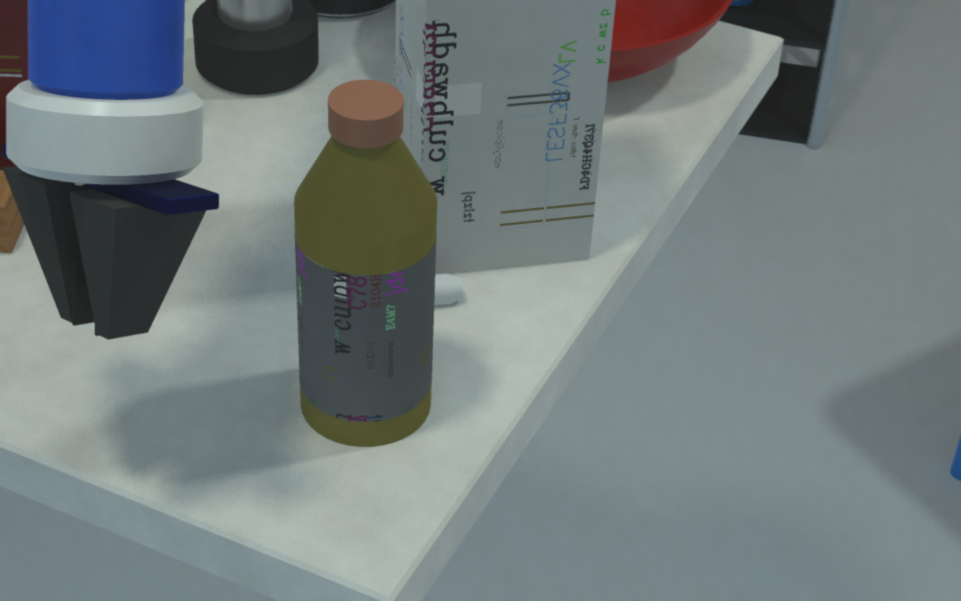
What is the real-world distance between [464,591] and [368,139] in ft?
3.967

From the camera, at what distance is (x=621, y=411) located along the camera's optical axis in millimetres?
2057

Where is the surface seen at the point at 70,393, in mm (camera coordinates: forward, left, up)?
(780, 185, -42)

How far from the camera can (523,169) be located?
829 millimetres

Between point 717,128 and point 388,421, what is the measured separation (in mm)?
317

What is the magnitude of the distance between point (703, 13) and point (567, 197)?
22.7 cm

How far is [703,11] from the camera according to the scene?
3.343ft

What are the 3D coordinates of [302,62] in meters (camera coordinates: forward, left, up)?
(0.978, 0.101, 0.134)

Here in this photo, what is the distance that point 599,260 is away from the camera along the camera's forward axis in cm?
87.3

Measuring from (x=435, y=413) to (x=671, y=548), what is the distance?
1.153m

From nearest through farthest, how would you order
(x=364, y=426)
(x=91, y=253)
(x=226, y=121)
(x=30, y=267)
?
1. (x=91, y=253)
2. (x=364, y=426)
3. (x=30, y=267)
4. (x=226, y=121)

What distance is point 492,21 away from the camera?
77.3cm

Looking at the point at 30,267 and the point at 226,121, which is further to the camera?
the point at 226,121

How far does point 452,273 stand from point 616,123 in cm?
16.8

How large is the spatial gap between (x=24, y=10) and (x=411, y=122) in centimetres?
19.4

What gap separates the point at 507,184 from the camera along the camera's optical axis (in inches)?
32.76

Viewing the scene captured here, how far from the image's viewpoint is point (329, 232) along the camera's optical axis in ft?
2.273

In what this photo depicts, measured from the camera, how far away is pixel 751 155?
2495mm

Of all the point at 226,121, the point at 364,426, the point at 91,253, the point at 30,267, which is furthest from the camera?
the point at 226,121

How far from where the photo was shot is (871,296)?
225.0 cm

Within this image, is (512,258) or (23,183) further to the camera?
(512,258)

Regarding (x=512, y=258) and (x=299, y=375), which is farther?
(x=512, y=258)

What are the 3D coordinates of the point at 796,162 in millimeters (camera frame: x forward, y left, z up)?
(2485, -454, 198)
